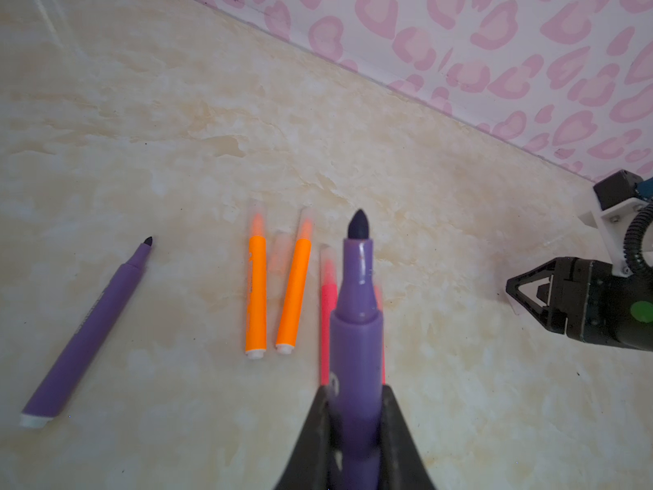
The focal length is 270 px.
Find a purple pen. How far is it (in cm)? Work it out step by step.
Position in the image: (356, 317)
Endpoints: (330, 349), (382, 350)
Apparent span = √((382 - 330)² + (350 - 349)²) = 52 px
True span ≈ 1.3 cm
Depth = focal length × true span / apparent span = 270 × 1.3 / 52 = 6.8 cm
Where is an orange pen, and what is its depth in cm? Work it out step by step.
Position in the image: (296, 284)
Endpoints: (283, 353), (310, 208)
Apparent span = √((310 - 283)² + (353 - 208)²) = 147 px
True span ≈ 14.1 cm
Depth = focal length × true span / apparent span = 270 × 14.1 / 147 = 25.9 cm
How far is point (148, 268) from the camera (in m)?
0.22
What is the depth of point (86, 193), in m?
0.23
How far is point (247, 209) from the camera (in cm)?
27.3
